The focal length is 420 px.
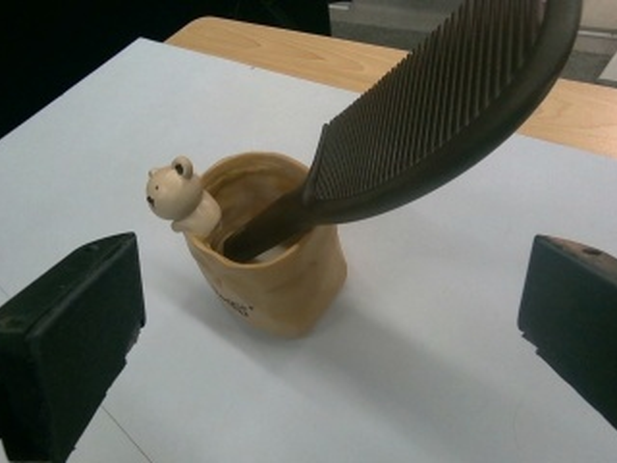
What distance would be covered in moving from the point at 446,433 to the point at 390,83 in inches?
6.20

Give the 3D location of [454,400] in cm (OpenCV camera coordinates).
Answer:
(7.0, 8.1, 20.4)

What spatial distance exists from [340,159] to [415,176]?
4.8cm

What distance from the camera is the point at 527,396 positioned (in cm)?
19.9

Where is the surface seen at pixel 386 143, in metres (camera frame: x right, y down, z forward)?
(0.023, -0.026, 0.124)

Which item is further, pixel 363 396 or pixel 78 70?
pixel 78 70

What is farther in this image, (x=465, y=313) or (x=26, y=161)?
(x=26, y=161)

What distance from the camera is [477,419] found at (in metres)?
0.197

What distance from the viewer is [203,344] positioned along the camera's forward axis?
0.246m

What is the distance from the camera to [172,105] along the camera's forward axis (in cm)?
40.9

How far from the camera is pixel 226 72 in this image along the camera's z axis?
42.7 centimetres

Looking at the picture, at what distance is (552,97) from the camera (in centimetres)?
34.4

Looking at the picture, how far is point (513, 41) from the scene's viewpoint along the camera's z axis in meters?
0.091

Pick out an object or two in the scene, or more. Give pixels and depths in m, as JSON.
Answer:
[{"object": "tan cup", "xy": [274, 280], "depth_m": 0.186}, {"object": "black comb", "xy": [444, 107], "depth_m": 0.106}]

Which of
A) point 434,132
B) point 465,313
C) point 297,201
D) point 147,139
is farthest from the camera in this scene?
point 147,139

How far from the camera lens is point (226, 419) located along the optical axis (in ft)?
0.713

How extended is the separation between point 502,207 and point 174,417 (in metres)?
0.229

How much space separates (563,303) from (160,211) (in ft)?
0.518
